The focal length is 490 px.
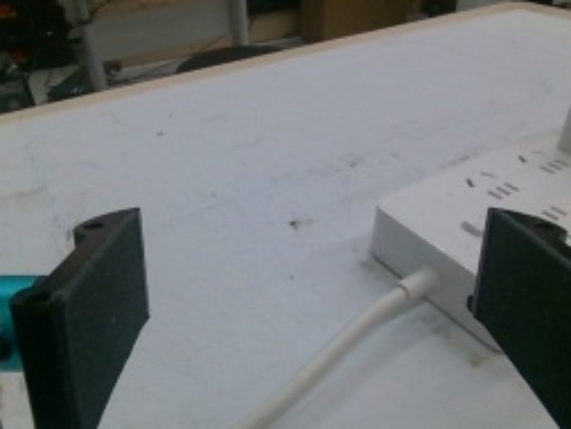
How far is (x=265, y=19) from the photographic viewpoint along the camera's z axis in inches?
108.30

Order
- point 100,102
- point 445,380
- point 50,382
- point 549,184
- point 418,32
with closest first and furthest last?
point 50,382
point 445,380
point 549,184
point 100,102
point 418,32

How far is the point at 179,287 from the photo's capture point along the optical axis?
23.8 centimetres

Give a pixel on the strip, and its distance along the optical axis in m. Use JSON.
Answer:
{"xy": [569, 195], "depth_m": 0.243}

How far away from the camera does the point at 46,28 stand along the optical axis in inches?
96.61

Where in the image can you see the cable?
(287, 398)

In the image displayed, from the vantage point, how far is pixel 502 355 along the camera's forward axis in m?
0.201

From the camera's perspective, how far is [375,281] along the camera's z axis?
0.785ft

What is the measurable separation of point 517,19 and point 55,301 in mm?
669

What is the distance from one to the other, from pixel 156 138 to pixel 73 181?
74mm

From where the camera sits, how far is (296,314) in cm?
22.2

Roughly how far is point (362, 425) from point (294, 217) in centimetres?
13.2

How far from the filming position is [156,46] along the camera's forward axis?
1.910m

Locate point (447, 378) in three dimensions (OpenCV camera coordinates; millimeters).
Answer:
(64, 65, 193)

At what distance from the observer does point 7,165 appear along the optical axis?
34.3 cm

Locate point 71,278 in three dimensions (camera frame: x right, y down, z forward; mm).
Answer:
(-32, 10, 72)

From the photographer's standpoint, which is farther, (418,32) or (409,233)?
(418,32)

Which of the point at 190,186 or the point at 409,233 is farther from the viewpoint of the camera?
the point at 190,186

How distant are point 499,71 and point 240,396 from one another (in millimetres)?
405
